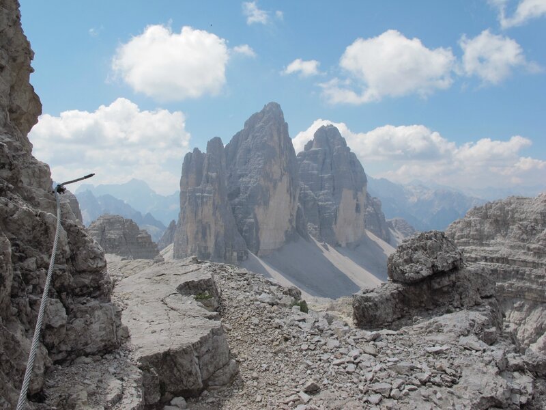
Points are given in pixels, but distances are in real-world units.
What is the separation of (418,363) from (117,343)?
6.28 meters

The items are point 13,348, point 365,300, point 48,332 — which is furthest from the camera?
point 365,300

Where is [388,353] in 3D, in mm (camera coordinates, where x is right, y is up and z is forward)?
(2638, -3385, 8781)

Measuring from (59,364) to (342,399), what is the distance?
17.1ft

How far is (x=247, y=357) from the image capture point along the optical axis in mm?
9102

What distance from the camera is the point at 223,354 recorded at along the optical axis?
854 cm

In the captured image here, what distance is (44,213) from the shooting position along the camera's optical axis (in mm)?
6922

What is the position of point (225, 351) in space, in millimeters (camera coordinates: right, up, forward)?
(-1063, -3279, 8625)

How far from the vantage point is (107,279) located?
328 inches

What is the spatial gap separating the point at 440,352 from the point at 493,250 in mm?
28749

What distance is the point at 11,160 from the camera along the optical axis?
6.86m

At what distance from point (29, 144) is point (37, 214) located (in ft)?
11.4

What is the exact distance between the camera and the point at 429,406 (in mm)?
7039

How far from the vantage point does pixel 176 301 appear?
10609 mm

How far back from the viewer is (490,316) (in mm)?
13625

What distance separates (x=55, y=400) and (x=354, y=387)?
17.4 ft

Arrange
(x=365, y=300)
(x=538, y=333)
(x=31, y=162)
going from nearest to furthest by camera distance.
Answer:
(x=31, y=162) → (x=365, y=300) → (x=538, y=333)

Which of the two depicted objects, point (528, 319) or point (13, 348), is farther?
point (528, 319)

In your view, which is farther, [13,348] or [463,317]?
[463,317]

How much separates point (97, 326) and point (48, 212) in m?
2.36

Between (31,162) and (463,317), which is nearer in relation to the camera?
(31,162)

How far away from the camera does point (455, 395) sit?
295 inches

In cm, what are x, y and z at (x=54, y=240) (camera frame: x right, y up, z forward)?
(-372, -60, 656)
